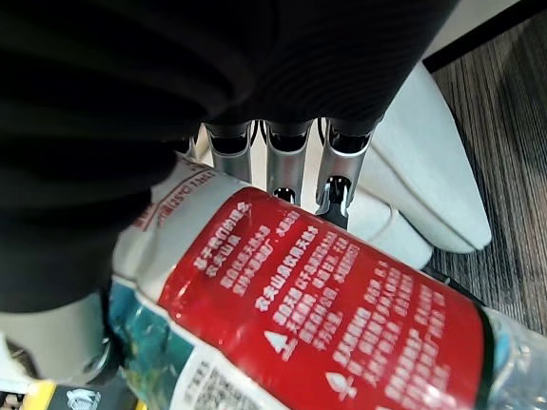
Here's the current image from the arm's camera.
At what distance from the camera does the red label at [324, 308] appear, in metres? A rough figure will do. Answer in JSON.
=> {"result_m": 0.07}
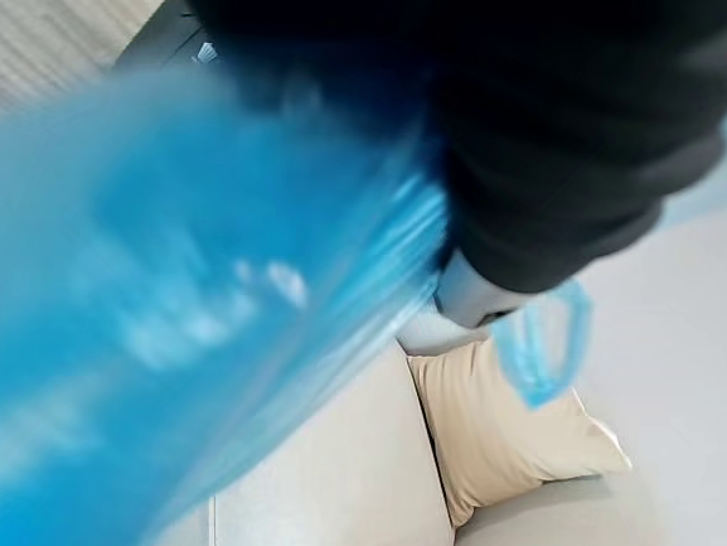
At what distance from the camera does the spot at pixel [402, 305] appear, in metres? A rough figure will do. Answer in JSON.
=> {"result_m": 0.10}
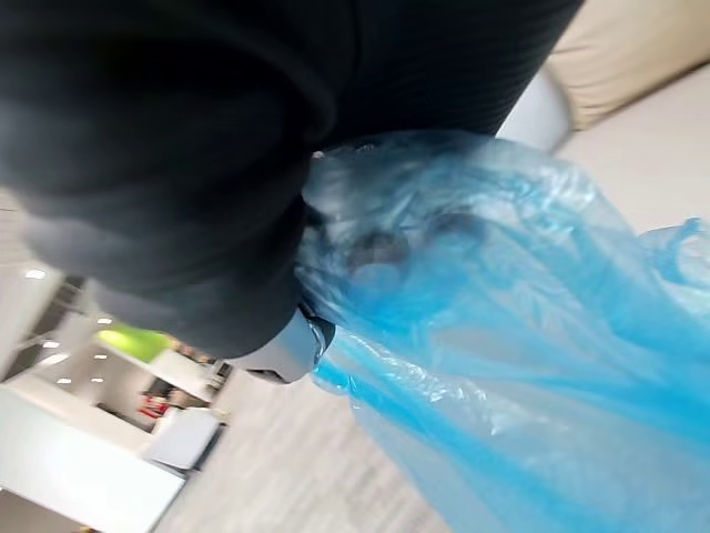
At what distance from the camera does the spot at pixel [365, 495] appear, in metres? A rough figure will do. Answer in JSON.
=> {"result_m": 1.10}
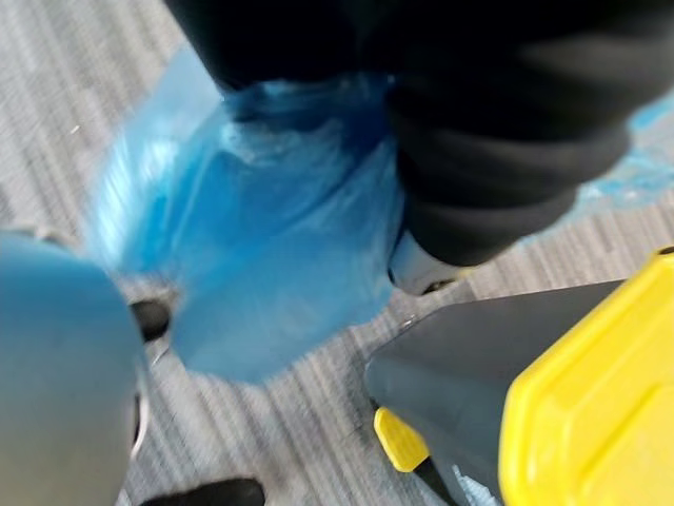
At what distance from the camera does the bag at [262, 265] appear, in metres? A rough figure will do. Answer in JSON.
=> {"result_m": 0.10}
